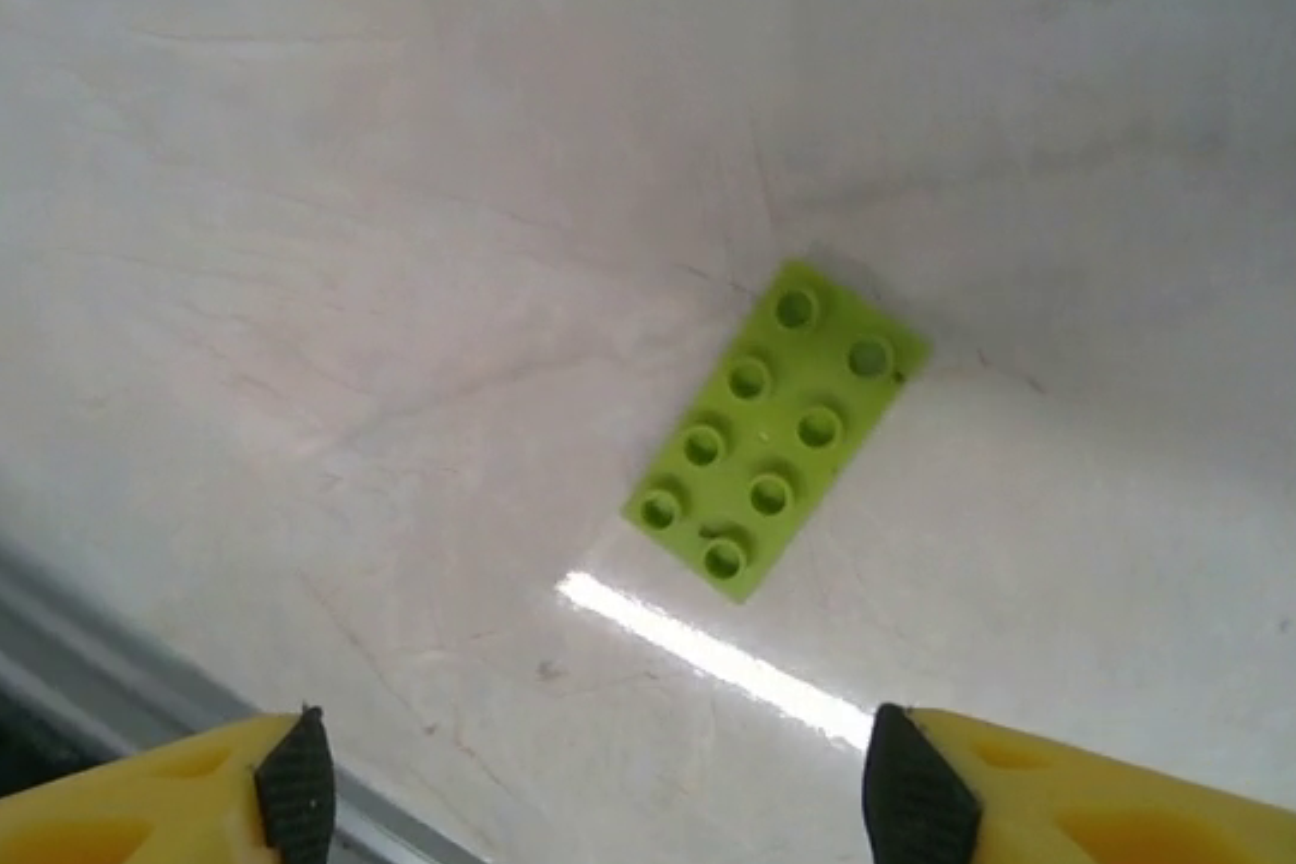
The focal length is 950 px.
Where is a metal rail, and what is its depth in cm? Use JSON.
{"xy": [114, 654], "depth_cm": 27.6}
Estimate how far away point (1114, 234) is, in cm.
16.6
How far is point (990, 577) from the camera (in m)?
0.18
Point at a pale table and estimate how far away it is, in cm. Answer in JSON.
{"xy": [306, 186], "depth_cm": 23.4}
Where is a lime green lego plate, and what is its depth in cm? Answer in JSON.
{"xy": [769, 430], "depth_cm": 18.4}
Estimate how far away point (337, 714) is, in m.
0.24
